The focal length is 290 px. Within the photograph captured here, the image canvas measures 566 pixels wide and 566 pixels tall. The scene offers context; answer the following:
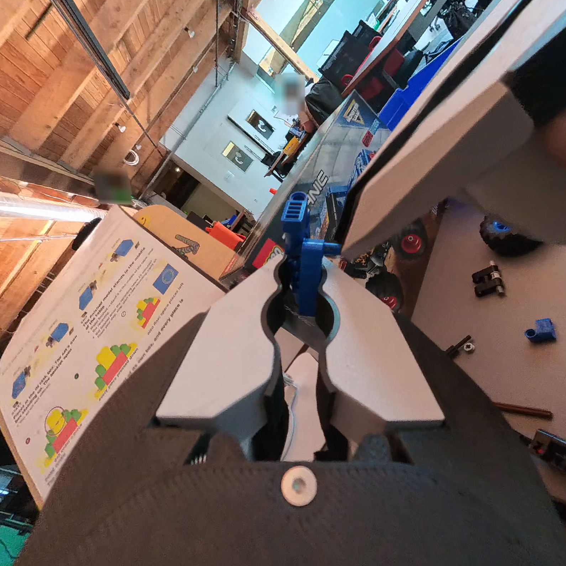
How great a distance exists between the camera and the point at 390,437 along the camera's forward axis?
0.059 m

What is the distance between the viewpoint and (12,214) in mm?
3261

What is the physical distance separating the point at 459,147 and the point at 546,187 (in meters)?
0.032

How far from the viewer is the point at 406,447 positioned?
56mm

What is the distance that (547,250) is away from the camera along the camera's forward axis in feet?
0.742

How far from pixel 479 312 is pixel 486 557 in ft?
0.840

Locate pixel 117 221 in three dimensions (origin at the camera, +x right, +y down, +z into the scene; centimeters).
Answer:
(-23.6, -8.8, 43.6)

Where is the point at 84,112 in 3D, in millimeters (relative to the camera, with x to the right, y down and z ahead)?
(-2931, -2552, 4562)

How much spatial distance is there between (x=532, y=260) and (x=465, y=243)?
0.080 metres

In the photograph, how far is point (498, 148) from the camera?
0.068 metres

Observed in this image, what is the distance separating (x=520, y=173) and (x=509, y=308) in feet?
0.653

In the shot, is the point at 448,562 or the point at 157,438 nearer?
the point at 448,562

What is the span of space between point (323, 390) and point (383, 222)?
0.057 m

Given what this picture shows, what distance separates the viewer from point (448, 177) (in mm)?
76

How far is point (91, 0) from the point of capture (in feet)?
11.460

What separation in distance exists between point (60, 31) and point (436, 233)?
4852mm

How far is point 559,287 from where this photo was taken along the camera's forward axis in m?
0.202

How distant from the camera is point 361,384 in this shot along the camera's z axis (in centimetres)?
6.9

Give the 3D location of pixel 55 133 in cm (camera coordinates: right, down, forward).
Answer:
(-316.6, -210.4, 432.8)
